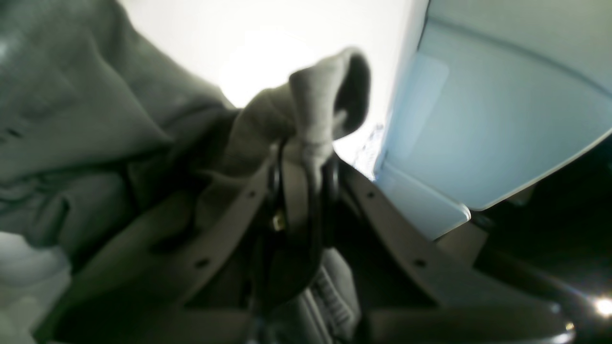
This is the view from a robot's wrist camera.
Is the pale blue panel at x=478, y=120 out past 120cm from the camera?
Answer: No.
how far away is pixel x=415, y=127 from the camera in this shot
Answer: The camera is 87.1cm from pixel x=415, y=127.
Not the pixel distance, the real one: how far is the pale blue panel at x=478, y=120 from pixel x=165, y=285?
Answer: Approximately 84.2cm.
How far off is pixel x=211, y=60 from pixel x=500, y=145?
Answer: 82.5cm
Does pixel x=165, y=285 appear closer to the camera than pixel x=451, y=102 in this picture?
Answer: Yes.
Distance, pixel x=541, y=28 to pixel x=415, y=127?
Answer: About 41.9cm.
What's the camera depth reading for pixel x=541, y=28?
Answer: Roughly 47.6cm from the viewpoint.
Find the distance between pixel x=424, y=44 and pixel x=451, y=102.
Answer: That's roughly 18.3cm.
